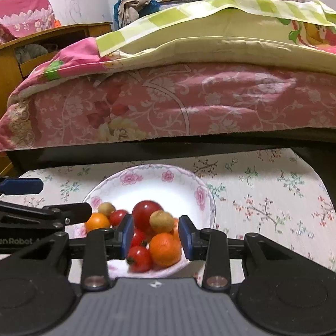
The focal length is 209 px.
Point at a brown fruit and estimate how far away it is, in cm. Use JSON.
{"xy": [161, 221], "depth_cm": 21.6}
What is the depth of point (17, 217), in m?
0.115
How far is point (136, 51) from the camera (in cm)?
28.4
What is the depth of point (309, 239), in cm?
20.1
